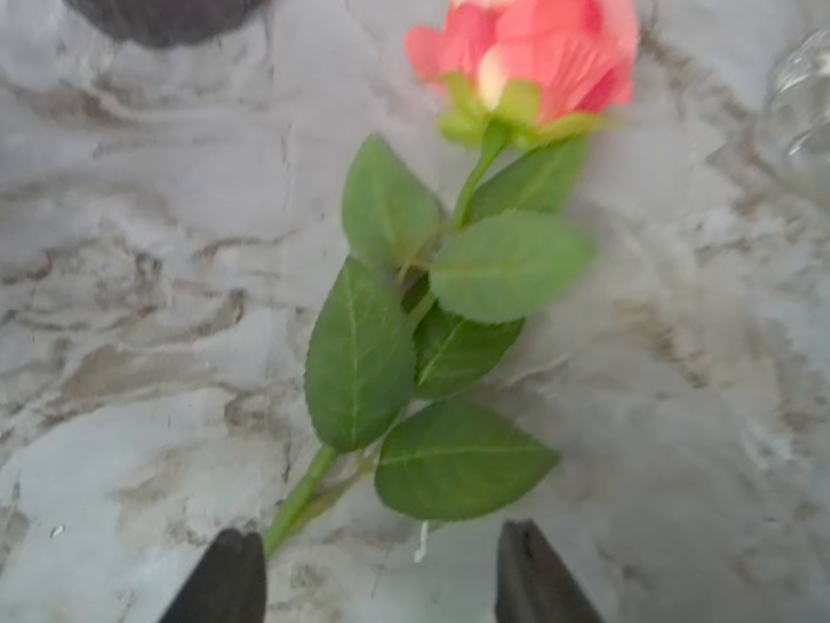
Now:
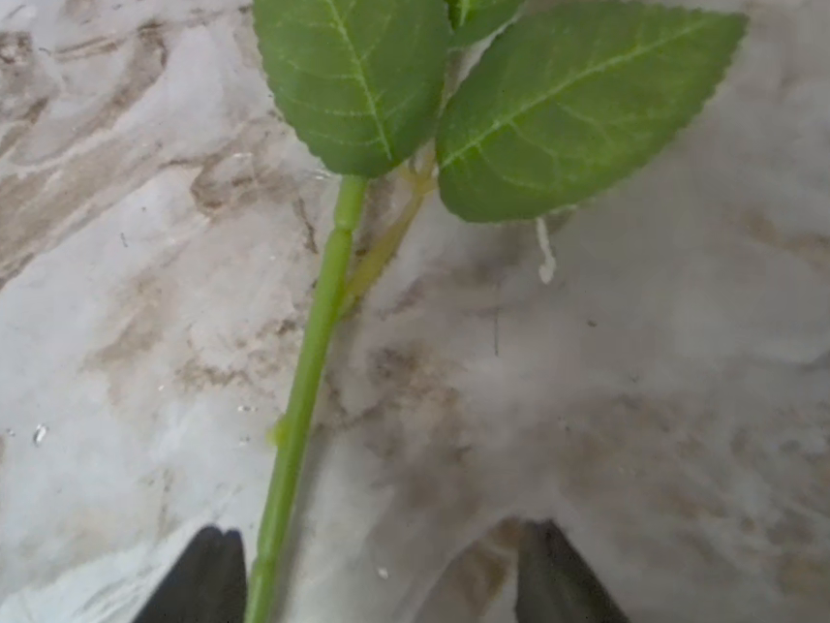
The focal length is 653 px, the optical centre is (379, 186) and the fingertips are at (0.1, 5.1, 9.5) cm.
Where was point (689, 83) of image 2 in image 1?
[519, 480]
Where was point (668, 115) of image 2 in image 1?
[504, 493]
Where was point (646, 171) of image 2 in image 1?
[493, 516]
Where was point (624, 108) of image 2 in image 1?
[485, 479]
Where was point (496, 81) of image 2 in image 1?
[426, 429]
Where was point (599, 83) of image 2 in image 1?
[477, 458]
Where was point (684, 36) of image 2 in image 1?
[526, 452]
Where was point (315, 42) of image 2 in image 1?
[337, 364]
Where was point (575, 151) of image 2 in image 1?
[453, 491]
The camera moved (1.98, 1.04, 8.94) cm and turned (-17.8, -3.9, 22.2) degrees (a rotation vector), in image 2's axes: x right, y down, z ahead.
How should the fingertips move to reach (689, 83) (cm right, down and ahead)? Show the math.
Same point in image 1: (519, 480)
Lens distortion: small, but non-square pixels can throw off triangulation
Estimated depth ≈ 9.4 cm
Right of the camera = (x - centre x) · depth / focal length = (689 - 379) · 9.4 / 653 = 4.5 cm
Down from the camera = (y - centre y) · depth / focal length = (83 - 186) · 9.4 / 653 = -1.5 cm
Offset = (right, down, depth) - fingertips = (4.5, -1.5, 9.4) - (0.1, 5.1, 9.5) = (4.4, -6.6, -0.1) cm
Between the fingers? no
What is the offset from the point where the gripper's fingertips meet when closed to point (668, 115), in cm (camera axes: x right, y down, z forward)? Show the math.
Same point in image 1: (504, 493)
Lens distortion: small, but non-square pixels can throw off triangulation
Estimated depth ≈ 9.3 cm
Right of the camera = (x - centre x) · depth / focal length = (668 - 379) · 9.3 / 653 = 4.1 cm
Down from the camera = (y - centre y) · depth / focal length = (115 - 186) · 9.3 / 653 = -1.0 cm
Offset = (right, down, depth) - fingertips = (4.1, -1.0, 9.3) - (0.1, 5.1, 9.5) = (4.0, -6.1, -0.2) cm
Between the fingers? no
